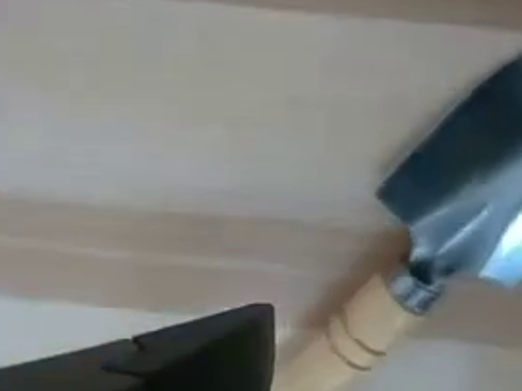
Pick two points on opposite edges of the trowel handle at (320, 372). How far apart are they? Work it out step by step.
True size ≈ 1.6 cm
Endpoints: (300, 352), (339, 390)
Size in the image = √((339 − 300)² + (390 − 352)²) = 54 px
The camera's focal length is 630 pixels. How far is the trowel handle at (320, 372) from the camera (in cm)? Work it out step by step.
Distance from the camera = focal length × true size ÷ size in the image = 630 × 1.6 ÷ 54 = 18.7 cm
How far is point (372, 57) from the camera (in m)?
0.145
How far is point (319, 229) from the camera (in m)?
0.173
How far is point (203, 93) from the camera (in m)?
0.153
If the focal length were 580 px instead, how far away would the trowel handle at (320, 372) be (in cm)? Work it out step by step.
Distance from the camera = focal length × true size ÷ size in the image = 580 × 1.6 ÷ 54 = 17.2 cm
